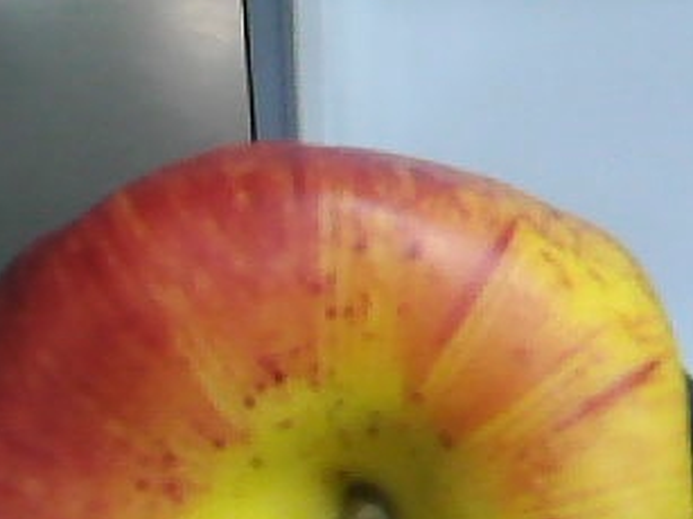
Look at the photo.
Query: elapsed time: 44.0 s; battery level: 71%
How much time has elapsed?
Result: 44.0 s
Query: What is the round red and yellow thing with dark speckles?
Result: An apple
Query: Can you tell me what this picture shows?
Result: It shows a close-up of a red and yellow apple, cut off by the bottom of the frame, in front of plain grey and pale blue surfaces.
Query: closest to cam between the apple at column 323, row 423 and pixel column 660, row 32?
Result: The apple at column 323, row 423
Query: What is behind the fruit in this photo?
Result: Behind the fruit are a grey surface on the left and a pale bluish surface on the right.
